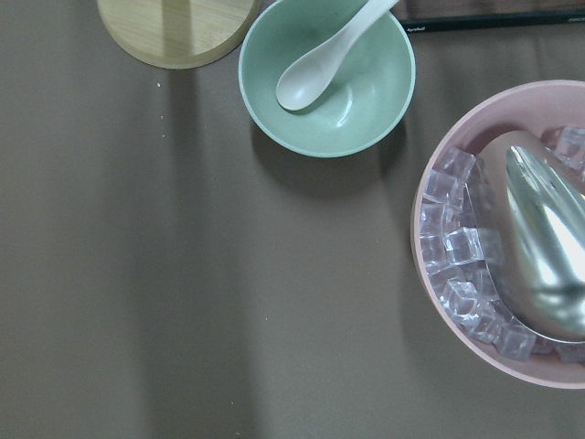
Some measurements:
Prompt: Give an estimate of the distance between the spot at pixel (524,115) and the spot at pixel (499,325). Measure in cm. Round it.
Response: 15 centimetres.

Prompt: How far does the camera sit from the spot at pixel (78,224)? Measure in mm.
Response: 369 millimetres.

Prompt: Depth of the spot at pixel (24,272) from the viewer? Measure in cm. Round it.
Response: 36 centimetres.

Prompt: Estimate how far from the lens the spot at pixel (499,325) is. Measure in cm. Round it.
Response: 30 centimetres.

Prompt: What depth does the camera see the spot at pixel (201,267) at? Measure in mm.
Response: 365 millimetres.

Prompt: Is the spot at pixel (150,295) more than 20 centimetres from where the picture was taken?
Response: Yes.

